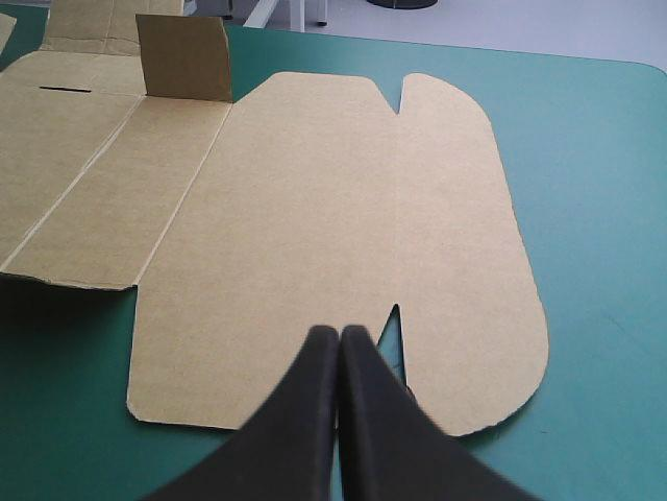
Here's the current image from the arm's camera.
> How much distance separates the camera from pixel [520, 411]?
29.6 centimeters
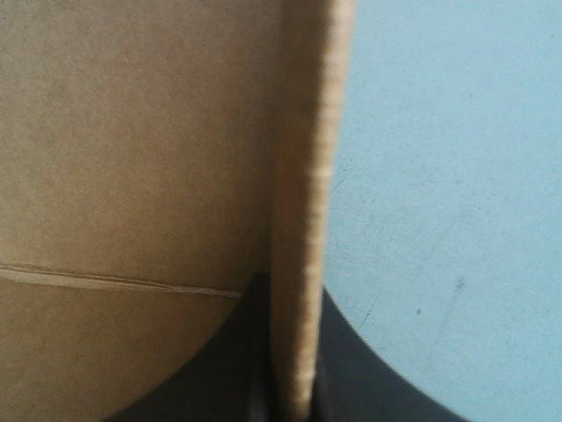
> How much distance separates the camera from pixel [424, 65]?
33.9 centimeters
